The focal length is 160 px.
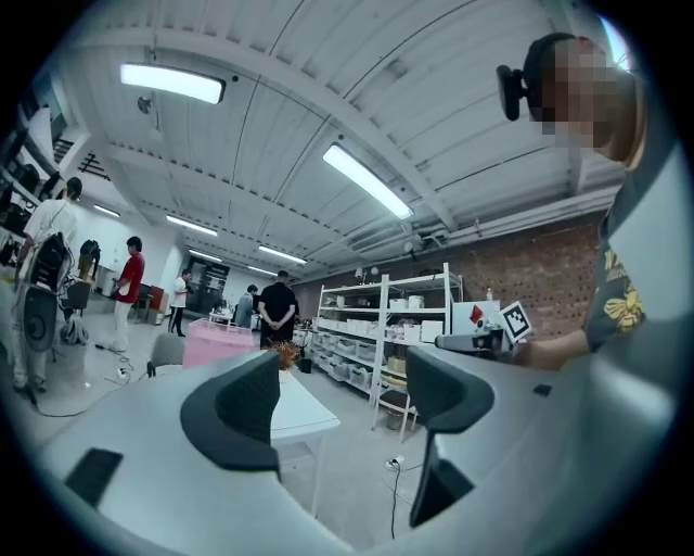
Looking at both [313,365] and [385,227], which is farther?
[313,365]

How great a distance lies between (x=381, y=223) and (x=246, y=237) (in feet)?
11.637

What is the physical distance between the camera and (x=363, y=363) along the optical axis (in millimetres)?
2406

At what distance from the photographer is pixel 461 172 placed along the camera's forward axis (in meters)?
1.514

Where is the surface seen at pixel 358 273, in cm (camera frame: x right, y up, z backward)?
(26.0, 0.9, -326.7)

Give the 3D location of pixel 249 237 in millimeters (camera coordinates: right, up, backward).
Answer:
(-2574, 979, -3997)

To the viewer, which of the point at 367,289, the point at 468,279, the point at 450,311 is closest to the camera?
the point at 450,311

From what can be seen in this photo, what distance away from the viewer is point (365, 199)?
2.281 metres

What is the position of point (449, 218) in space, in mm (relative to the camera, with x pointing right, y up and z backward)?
(1525, 804, -2099)

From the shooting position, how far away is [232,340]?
2.201 ft

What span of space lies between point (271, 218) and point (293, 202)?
0.820 metres

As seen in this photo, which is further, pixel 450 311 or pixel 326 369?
pixel 326 369

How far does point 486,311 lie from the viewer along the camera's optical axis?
4.606 ft

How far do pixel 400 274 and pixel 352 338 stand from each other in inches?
62.10

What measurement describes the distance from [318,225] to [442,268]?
7.847ft

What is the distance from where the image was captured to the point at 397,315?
2.564m

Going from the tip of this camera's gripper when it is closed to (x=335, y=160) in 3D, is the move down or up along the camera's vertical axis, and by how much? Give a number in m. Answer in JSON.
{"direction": "up", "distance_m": 1.072}

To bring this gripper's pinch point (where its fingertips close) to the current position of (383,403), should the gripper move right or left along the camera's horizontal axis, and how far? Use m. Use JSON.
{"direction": "right", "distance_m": 0.398}

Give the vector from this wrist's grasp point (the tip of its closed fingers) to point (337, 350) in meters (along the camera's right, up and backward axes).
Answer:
(-0.154, -1.408, -2.831)

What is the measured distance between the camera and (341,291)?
12.074ft

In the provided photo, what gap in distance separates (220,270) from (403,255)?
6013 mm

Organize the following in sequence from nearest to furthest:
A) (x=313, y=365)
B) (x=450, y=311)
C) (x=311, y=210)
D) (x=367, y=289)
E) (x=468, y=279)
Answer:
(x=450, y=311), (x=468, y=279), (x=311, y=210), (x=367, y=289), (x=313, y=365)

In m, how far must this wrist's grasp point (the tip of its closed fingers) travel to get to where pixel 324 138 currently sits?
2.000

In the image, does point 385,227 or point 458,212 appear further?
point 385,227

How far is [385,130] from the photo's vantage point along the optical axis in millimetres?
1267

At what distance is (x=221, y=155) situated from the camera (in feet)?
5.220

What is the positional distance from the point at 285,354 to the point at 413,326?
174.4 centimetres
